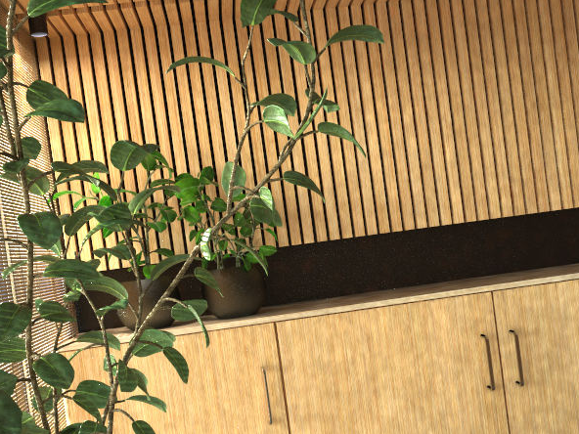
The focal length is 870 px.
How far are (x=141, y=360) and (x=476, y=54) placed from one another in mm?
2803

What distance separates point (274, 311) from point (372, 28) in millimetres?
2543

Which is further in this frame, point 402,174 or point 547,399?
point 402,174

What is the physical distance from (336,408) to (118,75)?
238cm

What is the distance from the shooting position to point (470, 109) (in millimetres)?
5490

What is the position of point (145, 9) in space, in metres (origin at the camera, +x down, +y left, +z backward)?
(-1.16, 0.81, -4.98)

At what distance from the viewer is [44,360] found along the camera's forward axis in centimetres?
249

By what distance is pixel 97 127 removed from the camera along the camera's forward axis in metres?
5.32

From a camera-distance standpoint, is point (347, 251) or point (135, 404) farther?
point (347, 251)

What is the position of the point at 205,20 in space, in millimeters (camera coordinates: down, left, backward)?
(-1242, 527, -5598)

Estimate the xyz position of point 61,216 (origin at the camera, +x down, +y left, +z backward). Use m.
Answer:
(0.00, 0.99, -3.82)

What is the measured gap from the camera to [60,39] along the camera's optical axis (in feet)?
17.5

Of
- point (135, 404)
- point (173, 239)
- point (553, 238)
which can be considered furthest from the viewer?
point (553, 238)

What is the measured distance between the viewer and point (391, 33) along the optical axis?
551cm

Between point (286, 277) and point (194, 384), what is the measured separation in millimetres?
1129

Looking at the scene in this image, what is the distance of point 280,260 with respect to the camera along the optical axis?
5567 millimetres

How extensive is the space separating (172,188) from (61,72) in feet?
7.17

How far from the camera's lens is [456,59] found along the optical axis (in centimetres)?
570

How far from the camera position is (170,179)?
5341 millimetres

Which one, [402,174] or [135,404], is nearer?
[135,404]

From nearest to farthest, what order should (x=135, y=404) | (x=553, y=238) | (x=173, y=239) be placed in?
1. (x=135, y=404)
2. (x=173, y=239)
3. (x=553, y=238)

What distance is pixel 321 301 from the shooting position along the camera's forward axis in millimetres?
5346

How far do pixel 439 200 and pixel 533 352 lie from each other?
3.77 feet
